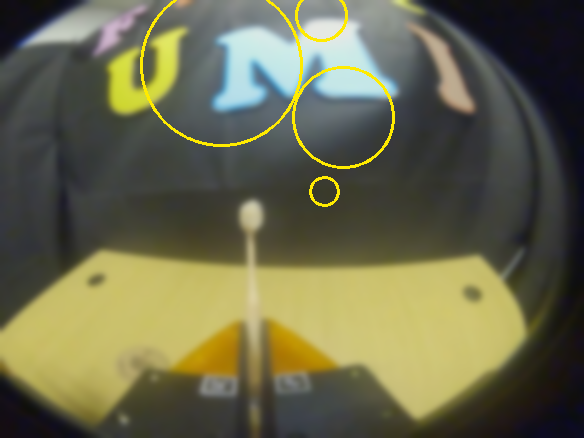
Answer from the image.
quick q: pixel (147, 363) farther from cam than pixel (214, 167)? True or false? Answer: False
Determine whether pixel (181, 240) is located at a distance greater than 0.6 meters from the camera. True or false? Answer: False
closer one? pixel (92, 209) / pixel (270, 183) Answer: pixel (270, 183)
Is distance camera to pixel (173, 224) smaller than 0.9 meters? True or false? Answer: True
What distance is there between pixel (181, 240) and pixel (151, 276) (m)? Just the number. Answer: 0.128
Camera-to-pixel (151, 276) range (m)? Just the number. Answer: 0.407
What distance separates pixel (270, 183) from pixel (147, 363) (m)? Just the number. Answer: 0.420
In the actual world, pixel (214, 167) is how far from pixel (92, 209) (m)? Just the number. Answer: 0.501
